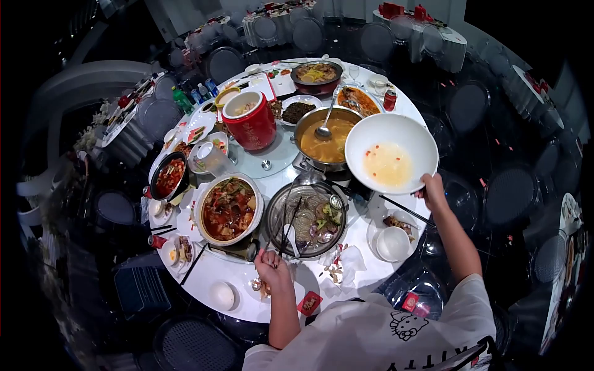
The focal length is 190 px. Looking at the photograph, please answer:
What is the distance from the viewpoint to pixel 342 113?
2.386 feet

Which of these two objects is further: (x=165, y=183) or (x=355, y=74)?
(x=355, y=74)

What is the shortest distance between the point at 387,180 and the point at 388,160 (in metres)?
0.068

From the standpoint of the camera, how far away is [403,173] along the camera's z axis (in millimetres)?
464

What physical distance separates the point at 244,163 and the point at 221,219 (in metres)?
0.375

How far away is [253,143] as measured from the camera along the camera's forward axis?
82.3 cm

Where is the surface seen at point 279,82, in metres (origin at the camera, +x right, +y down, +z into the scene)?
(-0.178, -0.692, 1.110)

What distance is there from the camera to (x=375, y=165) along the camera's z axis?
0.499 meters

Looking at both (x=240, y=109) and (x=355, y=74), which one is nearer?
(x=240, y=109)

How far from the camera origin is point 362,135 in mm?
503

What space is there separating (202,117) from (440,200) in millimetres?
1211

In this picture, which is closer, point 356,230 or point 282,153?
point 356,230

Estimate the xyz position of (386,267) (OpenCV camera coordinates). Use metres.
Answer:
(0.294, 0.292, 0.609)

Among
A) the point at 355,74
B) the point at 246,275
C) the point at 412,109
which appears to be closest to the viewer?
the point at 246,275

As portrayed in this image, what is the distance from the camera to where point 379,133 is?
1.678 ft

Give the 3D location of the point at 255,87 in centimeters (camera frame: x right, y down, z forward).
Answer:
(-30.5, -59.9, 99.9)

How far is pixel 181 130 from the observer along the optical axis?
1.121m

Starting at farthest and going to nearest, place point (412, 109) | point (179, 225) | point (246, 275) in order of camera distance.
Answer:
point (412, 109) > point (179, 225) > point (246, 275)

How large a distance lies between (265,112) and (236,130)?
6.00 inches

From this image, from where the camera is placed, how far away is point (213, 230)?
0.587 metres

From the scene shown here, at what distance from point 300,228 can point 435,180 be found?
48.0 cm

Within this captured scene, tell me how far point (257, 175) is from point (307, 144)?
11.02 inches

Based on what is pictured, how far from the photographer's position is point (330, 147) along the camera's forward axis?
70.1 centimetres
